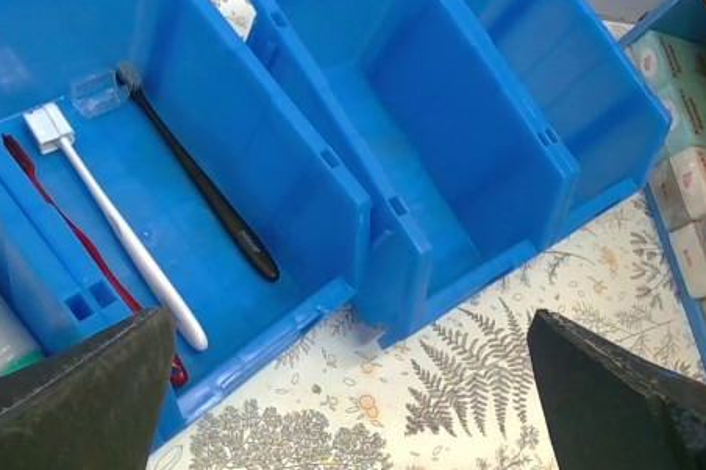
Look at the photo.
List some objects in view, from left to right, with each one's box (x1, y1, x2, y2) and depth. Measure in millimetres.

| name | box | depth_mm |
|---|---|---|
| white toothbrush | [25, 103, 208, 351] | 377 |
| black toothbrush | [116, 62, 280, 281] | 411 |
| soap box | [648, 159, 690, 231] | 613 |

